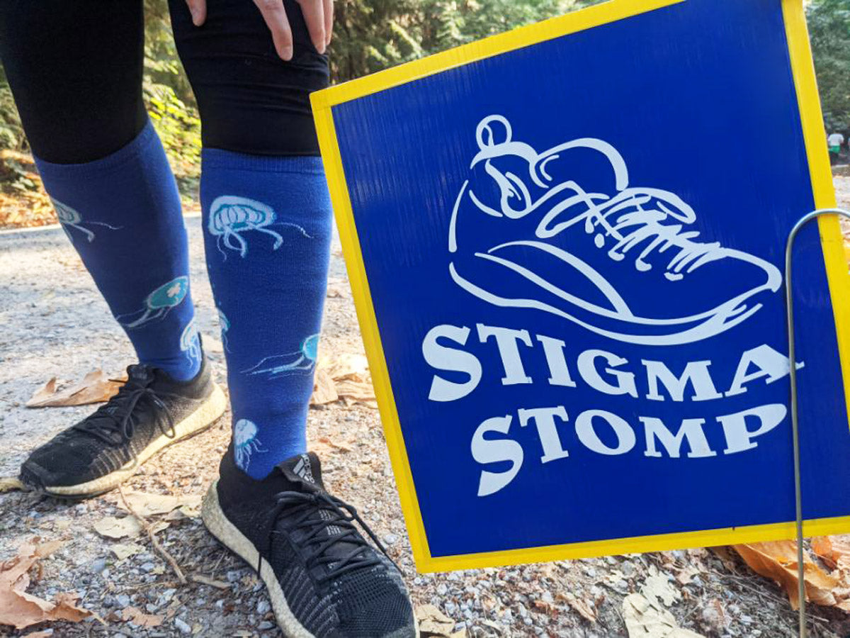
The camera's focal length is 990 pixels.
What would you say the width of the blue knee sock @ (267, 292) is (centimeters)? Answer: Roughly 9.5 cm
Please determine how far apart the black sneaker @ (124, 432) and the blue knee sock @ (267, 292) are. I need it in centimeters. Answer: Roughly 30.3 cm
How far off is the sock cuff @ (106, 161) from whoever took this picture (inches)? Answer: Roughly 37.7 in
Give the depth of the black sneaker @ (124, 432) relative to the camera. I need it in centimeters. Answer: Roughly 104.7 cm
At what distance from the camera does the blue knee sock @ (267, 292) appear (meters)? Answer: Roughly 0.851 m
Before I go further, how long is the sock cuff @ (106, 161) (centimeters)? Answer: Roughly 11.8 cm
